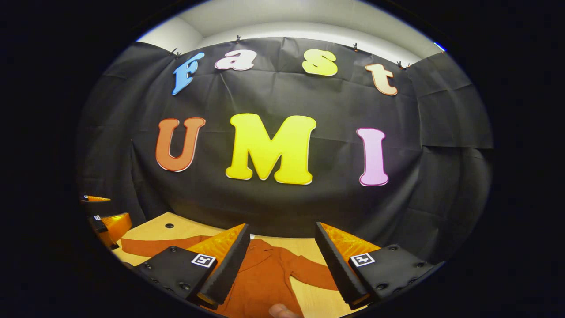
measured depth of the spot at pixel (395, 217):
595 millimetres
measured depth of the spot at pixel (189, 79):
573 millimetres
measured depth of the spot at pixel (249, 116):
575 millimetres
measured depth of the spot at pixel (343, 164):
586 millimetres
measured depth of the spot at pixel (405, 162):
593 millimetres
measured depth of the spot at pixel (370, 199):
599 millimetres
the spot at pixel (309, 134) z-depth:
586 millimetres
